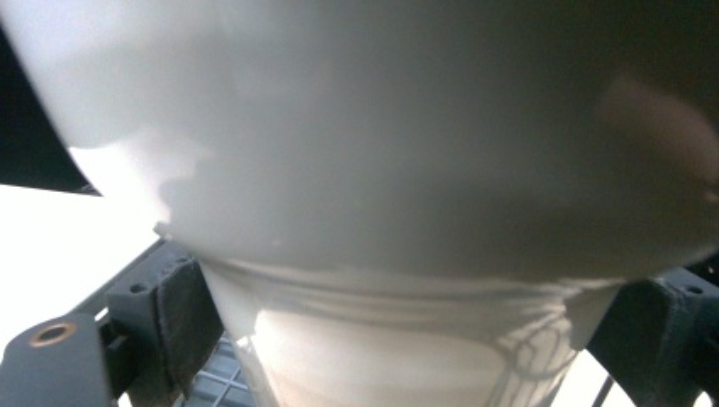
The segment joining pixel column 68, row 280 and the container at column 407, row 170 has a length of 385 millimeters.
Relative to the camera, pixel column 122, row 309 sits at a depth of 64 millimeters.
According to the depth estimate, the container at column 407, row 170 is 41 millimeters from the camera.
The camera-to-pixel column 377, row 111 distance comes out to 38 millimeters.
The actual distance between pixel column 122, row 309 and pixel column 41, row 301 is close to 326 millimeters.
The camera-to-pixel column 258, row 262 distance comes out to 51 millimeters.
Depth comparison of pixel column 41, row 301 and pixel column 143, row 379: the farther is pixel column 41, row 301.
